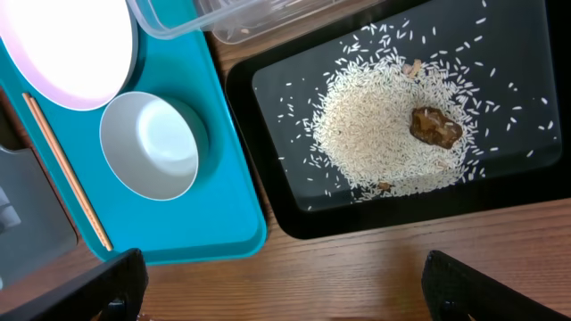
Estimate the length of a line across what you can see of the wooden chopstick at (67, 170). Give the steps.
Real size ~ 24.8 cm
Opposite edges: (26, 92), (110, 250)
Apparent size = sqrt((110 - 26)**2 + (250 - 92)**2) = 179 px
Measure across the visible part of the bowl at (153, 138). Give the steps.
Real size ~ 11.4 cm
Opposite edges: (101, 122), (200, 165)
Apparent size = sqrt((200 - 101)**2 + (165 - 122)**2) = 108 px
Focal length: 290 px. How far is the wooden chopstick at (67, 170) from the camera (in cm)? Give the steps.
Distance from the camera = focal length * real size / apparent size = 290 * 24.8 / 179 = 40.2 cm
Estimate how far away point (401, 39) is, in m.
0.250
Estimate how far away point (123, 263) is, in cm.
8.3
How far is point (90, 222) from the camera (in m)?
0.431
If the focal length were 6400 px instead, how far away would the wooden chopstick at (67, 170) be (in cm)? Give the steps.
Distance from the camera = focal length * real size / apparent size = 6400 * 24.8 / 179 = 886.7 cm
